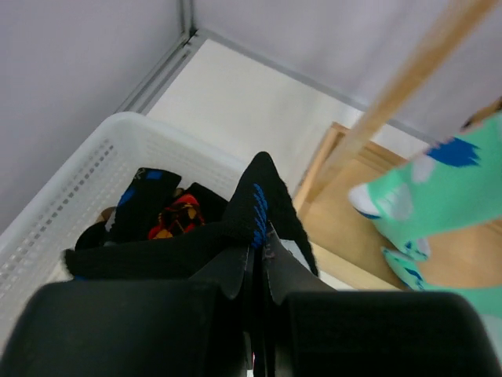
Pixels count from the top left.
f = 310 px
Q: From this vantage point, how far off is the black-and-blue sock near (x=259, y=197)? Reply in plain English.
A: The camera sees the black-and-blue sock near (x=259, y=197) at a depth of 130 millimeters.
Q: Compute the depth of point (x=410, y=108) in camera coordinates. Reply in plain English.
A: The distance from the camera to point (x=410, y=108) is 608 millimeters.
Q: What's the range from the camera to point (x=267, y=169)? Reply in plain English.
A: The distance from the camera to point (x=267, y=169) is 147 millimeters.
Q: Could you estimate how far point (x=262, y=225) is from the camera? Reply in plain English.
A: The scene depth at point (x=262, y=225) is 119 millimeters.
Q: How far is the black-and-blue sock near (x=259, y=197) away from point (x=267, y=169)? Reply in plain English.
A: The Euclidean distance from the black-and-blue sock near (x=259, y=197) to point (x=267, y=169) measures 22 millimeters.
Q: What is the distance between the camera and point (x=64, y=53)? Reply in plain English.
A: The range from the camera to point (x=64, y=53) is 416 millimeters.
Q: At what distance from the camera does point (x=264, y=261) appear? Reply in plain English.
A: Point (x=264, y=261) has a depth from the camera of 95 millimeters.
